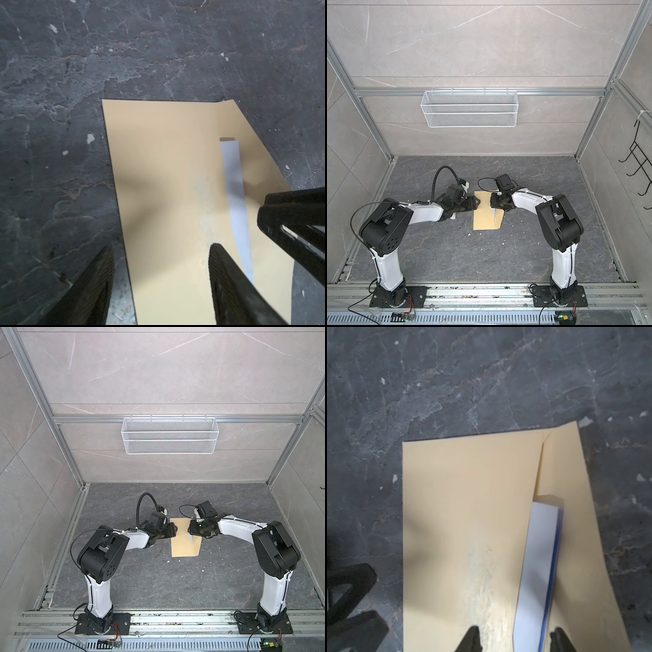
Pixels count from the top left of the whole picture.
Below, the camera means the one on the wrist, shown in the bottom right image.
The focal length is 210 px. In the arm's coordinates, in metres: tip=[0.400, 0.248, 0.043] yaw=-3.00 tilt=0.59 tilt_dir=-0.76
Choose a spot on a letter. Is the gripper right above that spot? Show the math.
Letter: pixel (537, 571)
Spot straight below the gripper: (531, 610)
Offset right in the picture: about 0.004 m
Offset up in the picture: about 0.021 m
Picture right, in the arm's axes = (cos(yaw), sin(yaw)) = (cos(-3.00), sin(-3.00)) = (-0.990, -0.141)
Picture up, in the arm's axes = (-sin(yaw), cos(yaw)) = (0.141, -0.990)
Move = offset right * picture right + offset up * picture up = 0.004 * (-0.990, -0.141) + 0.021 * (0.141, -0.990) = (-0.001, -0.021) m
Target = tip + move = (0.400, 0.248) + (-0.001, -0.021) = (0.399, 0.227) m
Distance to move = sqrt((-0.001)^2 + (-0.021)^2) = 0.021 m
Lined up (within 0.02 m)? 0.021 >= 0.02, so no
